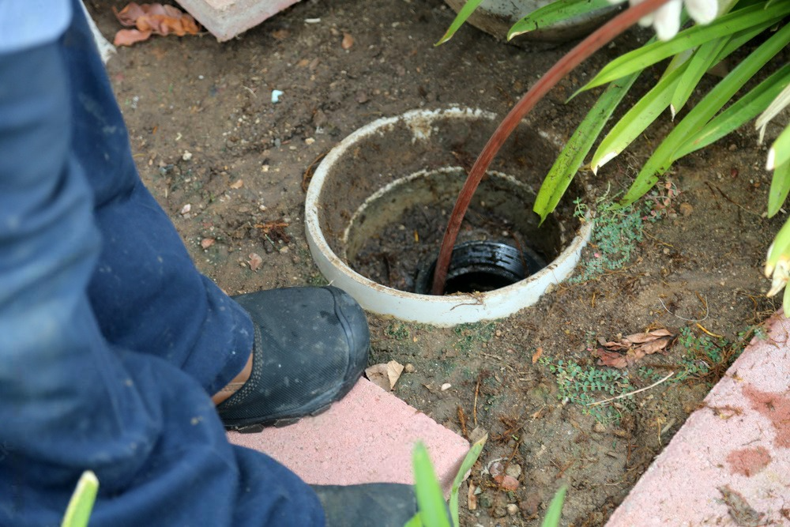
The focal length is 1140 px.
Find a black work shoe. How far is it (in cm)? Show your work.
Position in the image: (299, 355)
Edges: (242, 431), (344, 292)
Size in pixels = √((344 − 242)² + (431 − 292)²) = 172 px
Real size ≈ 13.8 cm
Depth = focal length × real size ÷ size in pixels = 1140 × 13.8 ÷ 172 = 91.5 cm
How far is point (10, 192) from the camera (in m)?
0.60
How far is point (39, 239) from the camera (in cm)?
60.2
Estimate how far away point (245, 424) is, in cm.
90.9
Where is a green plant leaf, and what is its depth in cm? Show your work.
Position in the image: (580, 146)
Edges: (537, 212), (637, 72)
Size in pixels = √((637 − 537)² + (212 − 72)²) = 172 px
Real size ≈ 14.7 cm
Depth = focal length × real size ÷ size in pixels = 1140 × 14.7 ÷ 172 = 97.4 cm
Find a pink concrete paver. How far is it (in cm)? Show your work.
Position in the image: (360, 442)
Edges: (230, 440), (467, 442)
Size in pixels = √((467 − 230)² + (442 − 440)²) = 237 px
Real size ≈ 18.8 cm
Depth = focal length × real size ÷ size in pixels = 1140 × 18.8 ÷ 237 = 90.4 cm
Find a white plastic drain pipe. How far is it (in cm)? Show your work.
Position in the image: (414, 300)
Edges: (310, 184), (530, 305)
Size in pixels = √((530 − 310)² + (305 − 184)²) = 251 px
Real size ≈ 21.9 cm
Depth = focal length × real size ÷ size in pixels = 1140 × 21.9 ÷ 251 = 99.5 cm
